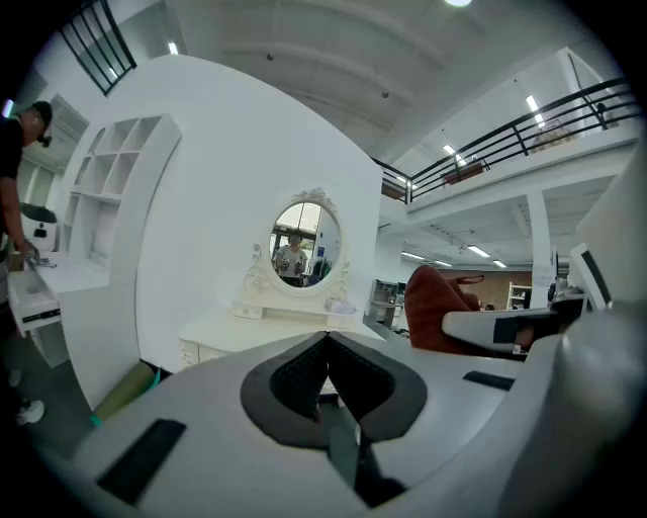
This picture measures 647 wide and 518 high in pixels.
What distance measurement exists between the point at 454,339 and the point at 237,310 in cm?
86.0

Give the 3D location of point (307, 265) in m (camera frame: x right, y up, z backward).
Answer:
(-0.115, -0.056, -0.995)

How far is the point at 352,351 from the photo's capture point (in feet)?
0.254

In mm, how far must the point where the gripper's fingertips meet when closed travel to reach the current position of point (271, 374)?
64

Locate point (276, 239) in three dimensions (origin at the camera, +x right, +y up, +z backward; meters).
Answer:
(-0.307, 0.112, -0.931)

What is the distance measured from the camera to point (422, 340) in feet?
0.458

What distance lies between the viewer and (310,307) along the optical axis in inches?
36.57

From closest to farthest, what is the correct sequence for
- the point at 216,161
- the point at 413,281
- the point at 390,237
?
the point at 413,281
the point at 216,161
the point at 390,237

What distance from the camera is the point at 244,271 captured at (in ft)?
2.743

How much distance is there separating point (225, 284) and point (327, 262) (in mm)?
653

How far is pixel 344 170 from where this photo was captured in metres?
1.056

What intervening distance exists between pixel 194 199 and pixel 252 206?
40.3 cm

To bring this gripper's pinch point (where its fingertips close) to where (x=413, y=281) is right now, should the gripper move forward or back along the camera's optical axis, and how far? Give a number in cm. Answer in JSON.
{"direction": "forward", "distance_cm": 6.6}

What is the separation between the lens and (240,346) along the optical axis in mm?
461

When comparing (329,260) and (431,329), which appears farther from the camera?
(329,260)

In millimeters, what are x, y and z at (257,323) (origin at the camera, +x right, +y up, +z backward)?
(-343, -335, -698)

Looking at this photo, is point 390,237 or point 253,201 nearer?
point 253,201

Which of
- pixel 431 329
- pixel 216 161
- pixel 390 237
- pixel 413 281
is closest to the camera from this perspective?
pixel 431 329

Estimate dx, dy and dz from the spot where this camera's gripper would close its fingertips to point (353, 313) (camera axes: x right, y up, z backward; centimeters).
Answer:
(16.2, -28.7, -77.5)

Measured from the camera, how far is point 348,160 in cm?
107.7

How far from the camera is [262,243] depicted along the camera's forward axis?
2.841 feet

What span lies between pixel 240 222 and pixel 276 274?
0.389 metres

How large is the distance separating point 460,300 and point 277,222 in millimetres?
953

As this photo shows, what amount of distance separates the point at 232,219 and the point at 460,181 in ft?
11.082

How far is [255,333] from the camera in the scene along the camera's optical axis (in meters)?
0.591

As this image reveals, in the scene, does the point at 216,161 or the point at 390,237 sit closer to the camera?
the point at 216,161

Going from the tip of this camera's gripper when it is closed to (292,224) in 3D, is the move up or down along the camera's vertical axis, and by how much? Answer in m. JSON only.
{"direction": "up", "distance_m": 0.268}
